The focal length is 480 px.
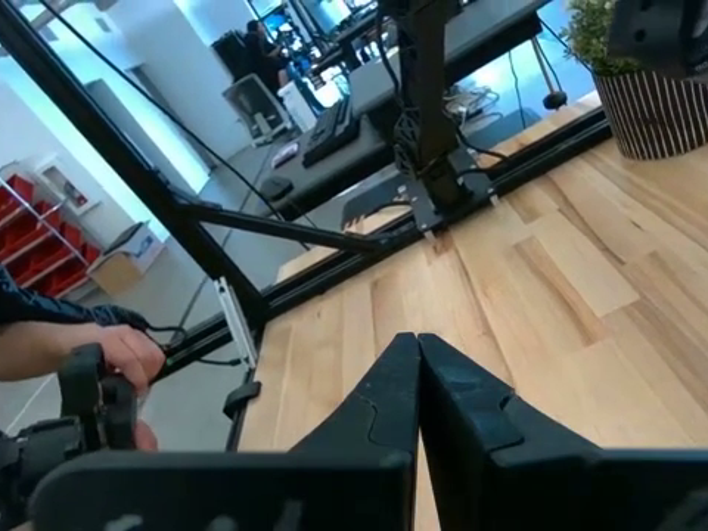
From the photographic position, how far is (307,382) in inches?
23.71

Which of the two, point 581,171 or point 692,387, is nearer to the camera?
point 692,387

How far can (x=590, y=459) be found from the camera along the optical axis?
0.038 m

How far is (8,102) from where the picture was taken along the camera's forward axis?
14.652ft

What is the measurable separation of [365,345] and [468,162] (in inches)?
13.90

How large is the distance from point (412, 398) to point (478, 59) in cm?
101.4

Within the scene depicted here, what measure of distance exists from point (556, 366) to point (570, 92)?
115.1 cm

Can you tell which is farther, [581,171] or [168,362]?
[168,362]

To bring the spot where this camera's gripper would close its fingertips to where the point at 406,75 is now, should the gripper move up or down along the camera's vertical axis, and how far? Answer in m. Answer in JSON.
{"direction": "up", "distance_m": 0.239}

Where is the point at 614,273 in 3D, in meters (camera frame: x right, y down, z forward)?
(0.257, 0.008, 0.460)

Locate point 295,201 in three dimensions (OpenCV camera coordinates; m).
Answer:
(-0.127, -0.141, 1.064)

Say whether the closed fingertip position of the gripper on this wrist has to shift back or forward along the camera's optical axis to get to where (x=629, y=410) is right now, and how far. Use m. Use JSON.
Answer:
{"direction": "forward", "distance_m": 0.238}

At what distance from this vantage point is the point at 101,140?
0.641m

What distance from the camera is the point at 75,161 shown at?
185.81 inches

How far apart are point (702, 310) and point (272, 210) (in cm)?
83.3

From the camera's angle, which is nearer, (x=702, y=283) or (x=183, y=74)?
(x=702, y=283)

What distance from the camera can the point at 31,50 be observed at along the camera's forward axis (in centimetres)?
58.6

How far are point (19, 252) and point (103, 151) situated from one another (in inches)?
193.73

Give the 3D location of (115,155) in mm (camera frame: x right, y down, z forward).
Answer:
(-316, -146, 651)

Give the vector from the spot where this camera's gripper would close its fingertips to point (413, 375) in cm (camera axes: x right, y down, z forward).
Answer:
(-0.5, -0.1, -2.7)

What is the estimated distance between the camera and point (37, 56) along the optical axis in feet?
1.936

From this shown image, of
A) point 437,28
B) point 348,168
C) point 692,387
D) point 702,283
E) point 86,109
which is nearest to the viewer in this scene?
point 692,387

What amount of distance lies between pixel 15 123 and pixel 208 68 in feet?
5.949

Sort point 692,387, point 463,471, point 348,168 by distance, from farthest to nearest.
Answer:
1. point 348,168
2. point 692,387
3. point 463,471

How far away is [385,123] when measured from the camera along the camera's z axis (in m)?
1.083

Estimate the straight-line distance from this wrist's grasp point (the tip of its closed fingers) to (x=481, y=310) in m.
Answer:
0.439

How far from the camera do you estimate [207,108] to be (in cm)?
494.8
